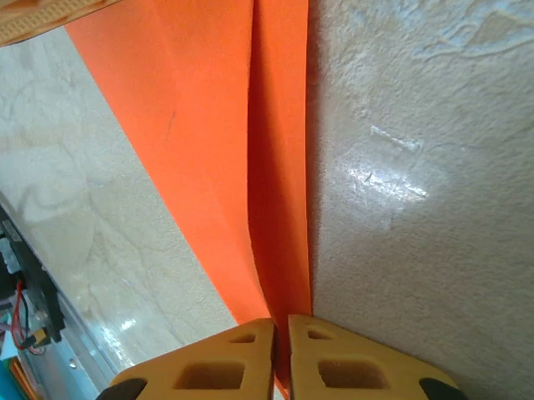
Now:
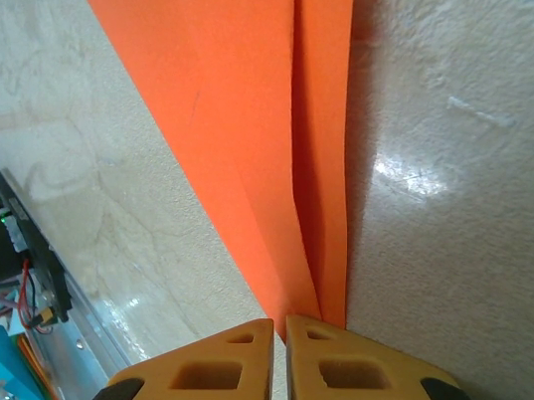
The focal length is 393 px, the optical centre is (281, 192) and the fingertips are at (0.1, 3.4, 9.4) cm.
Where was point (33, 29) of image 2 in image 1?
[27, 61]
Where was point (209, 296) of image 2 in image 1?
[192, 306]
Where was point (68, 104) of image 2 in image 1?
[60, 130]
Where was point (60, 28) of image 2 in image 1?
[52, 61]
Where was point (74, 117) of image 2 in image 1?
[65, 142]
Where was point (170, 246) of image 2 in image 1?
[156, 260]
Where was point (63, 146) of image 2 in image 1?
[55, 169]
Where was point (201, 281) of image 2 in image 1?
[185, 292]
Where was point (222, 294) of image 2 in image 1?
[203, 303]
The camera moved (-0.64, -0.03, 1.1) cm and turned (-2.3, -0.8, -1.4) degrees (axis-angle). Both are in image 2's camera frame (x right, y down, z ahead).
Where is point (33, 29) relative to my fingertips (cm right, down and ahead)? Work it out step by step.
Same point in image 1: (27, 61)
Lens distortion: small
Without the rotation = (27, 61) rotated by (2.3, 0.8, 1.4) degrees = (35, 38)
Parallax in y = 38 - 29 = 9 px, too small to triangulate
Depth by eye ~ 17.3 cm
Right of the camera = (x - centre x) * depth / focal length = (33 - 281) * 17.3 / 393 = -10.9 cm
Down from the camera = (y - centre y) * depth / focal length = (29 - 192) * 17.3 / 393 = -7.2 cm
Offset = (right, down, depth) - fingertips = (-10.9, -7.2, 17.3) - (0.1, 3.4, 9.4) = (-11.0, -10.6, 7.9) cm
Between the fingers? no
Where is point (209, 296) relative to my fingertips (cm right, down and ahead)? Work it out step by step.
Same point in image 1: (192, 306)
Lens distortion: small
Without the rotation = (192, 306) rotated by (2.3, 0.8, 1.4) degrees = (196, 287)
Parallax in x = 196 - 209 = -13 px
Pixels from centre = 196 - 281 = -85 px
Depth = (focal length * move right - pixels from centre * move ahead) / parallax = (393 * (-0.64) - (-85) * 1.1) / (-13) = (-251.52 - (-93.5)) / (-13) = -158.02 / (-13) = 12.2 cm
Right of the camera = (x - centre x) * depth / focal length = (209 - 281) * 12.2 / 393 = -2.2 cm
Down from the camera = (y - centre y) * depth / focal length = (296 - 192) * 12.2 / 393 = 3.2 cm
Offset = (right, down, depth) - fingertips = (-2.2, 3.2, 12.2) - (0.1, 3.4, 9.4) = (-2.3, -0.2, 2.8) cm
Between the fingers? no
